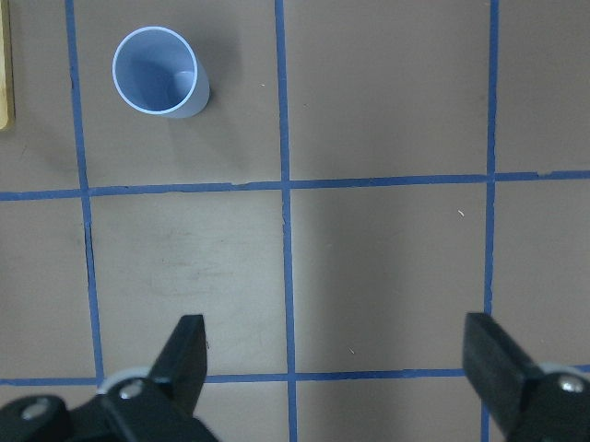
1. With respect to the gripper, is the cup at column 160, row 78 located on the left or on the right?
Left.
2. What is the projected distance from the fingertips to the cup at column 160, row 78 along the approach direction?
35.5 centimetres.
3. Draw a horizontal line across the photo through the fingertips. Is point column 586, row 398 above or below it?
Below.
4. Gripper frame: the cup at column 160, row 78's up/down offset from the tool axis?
12.6 centimetres up.
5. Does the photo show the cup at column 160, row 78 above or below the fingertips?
Above.
